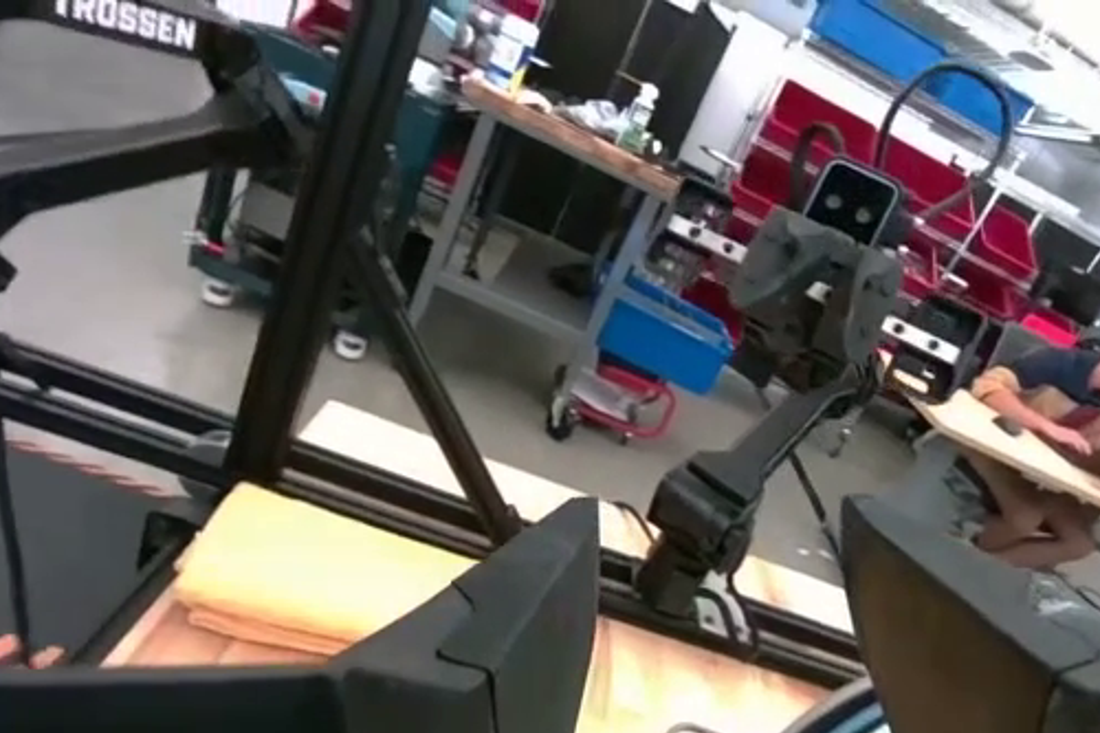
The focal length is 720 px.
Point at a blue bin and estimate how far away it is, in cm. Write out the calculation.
Pixel: (680, 353)
Edges: (651, 374), (685, 302)
Apparent size = √((685 - 651)² + (374 - 302)²) = 80 px
Real size ≈ 31.1 cm
Depth = focal length × real size / apparent size = 720 × 31.1 / 80 = 279.9 cm
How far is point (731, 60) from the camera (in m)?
3.347
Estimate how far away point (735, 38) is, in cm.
331.3
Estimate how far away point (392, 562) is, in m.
0.515
